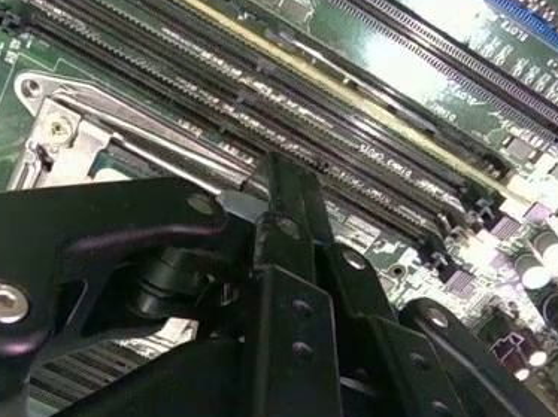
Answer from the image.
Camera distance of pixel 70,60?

It's 165 millimetres away.

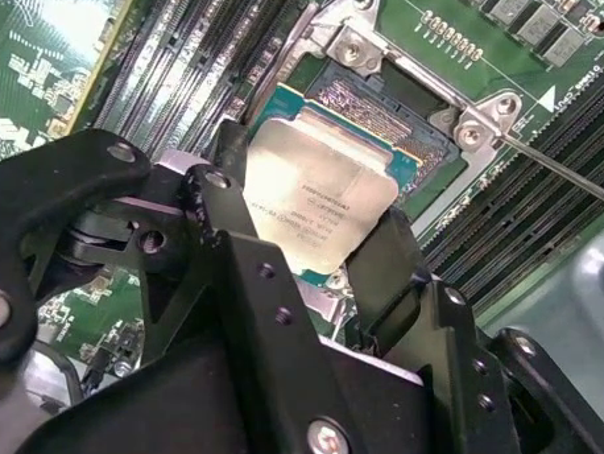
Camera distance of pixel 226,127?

It's 139 millimetres away.

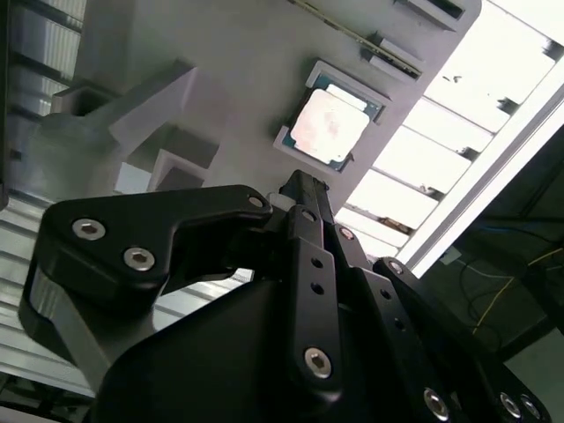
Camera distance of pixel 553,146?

It's 1053 millimetres away.

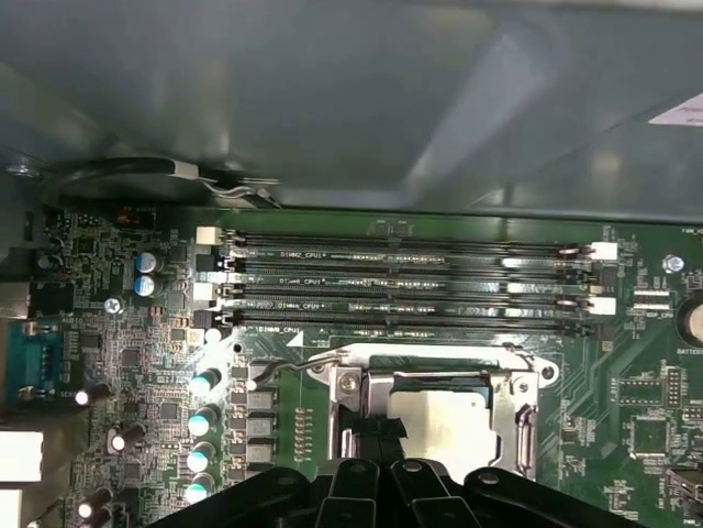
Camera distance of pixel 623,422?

It's 181 millimetres away.

